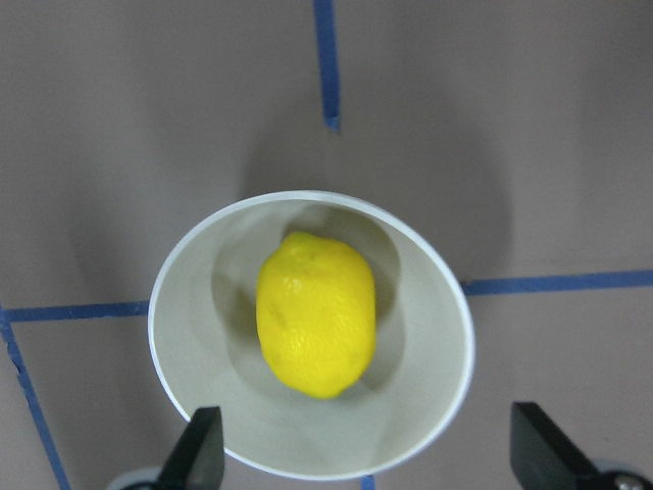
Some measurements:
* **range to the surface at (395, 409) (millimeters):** 255
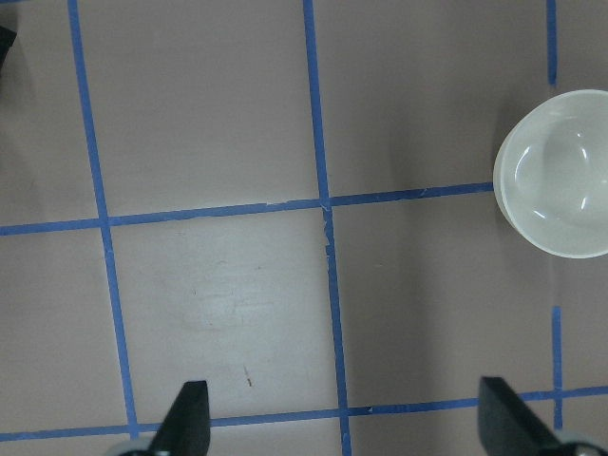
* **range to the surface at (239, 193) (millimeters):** 470
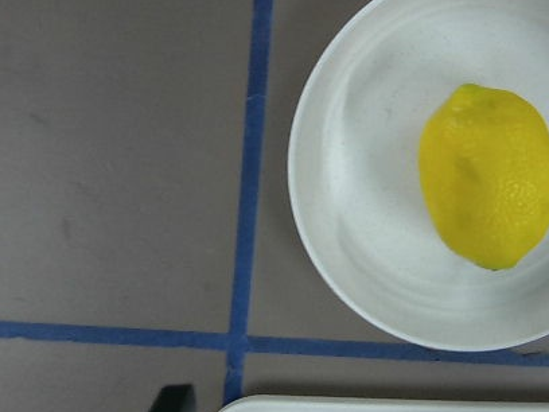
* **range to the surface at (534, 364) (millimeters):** 357
